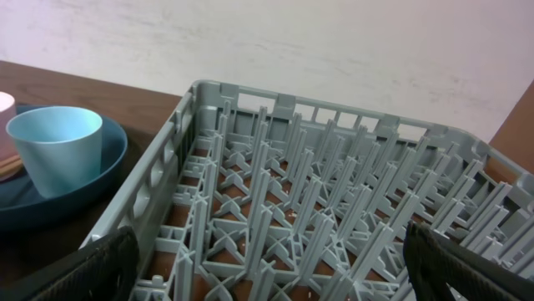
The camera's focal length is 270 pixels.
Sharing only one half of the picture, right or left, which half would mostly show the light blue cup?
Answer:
left
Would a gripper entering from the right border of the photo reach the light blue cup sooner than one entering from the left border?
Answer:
no
